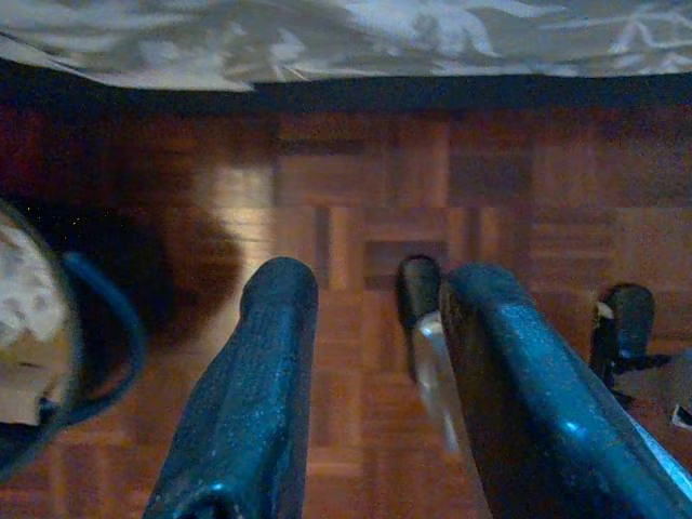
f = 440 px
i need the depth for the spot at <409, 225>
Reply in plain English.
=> From the lens, the spot at <409, 225> is about 66.1 centimeters away.
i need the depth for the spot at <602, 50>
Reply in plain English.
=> From the lens, the spot at <602, 50> is about 42.3 centimeters away.
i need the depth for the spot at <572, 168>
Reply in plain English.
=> From the lens, the spot at <572, 168> is about 64.9 centimeters away.
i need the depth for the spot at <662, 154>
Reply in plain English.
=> From the lens, the spot at <662, 154> is about 64.4 centimeters away.
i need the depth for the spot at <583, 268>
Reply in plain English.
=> From the lens, the spot at <583, 268> is about 65.9 centimeters away.
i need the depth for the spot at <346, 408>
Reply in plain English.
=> From the lens, the spot at <346, 408> is about 67.6 centimeters away.
